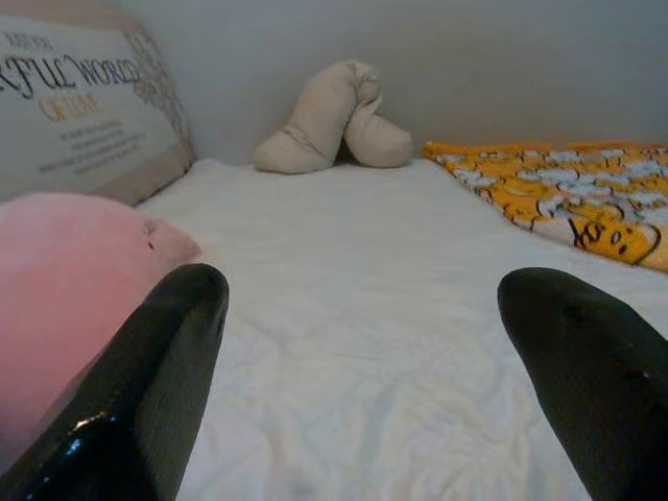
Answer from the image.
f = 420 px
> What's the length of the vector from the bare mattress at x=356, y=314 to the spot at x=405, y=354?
The distance is about 94 mm.
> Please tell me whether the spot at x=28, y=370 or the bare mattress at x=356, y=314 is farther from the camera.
The farther one is the bare mattress at x=356, y=314.
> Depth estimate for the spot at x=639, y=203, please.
The spot at x=639, y=203 sits about 818 mm away.
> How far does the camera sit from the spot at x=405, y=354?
437 mm or so.
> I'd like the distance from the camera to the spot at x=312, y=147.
Roughly 1197 mm.
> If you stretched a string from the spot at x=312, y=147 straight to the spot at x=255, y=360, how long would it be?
Best guess: 860 mm.
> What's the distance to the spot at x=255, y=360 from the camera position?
Around 436 mm.
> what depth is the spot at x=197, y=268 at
It's 96 mm away.
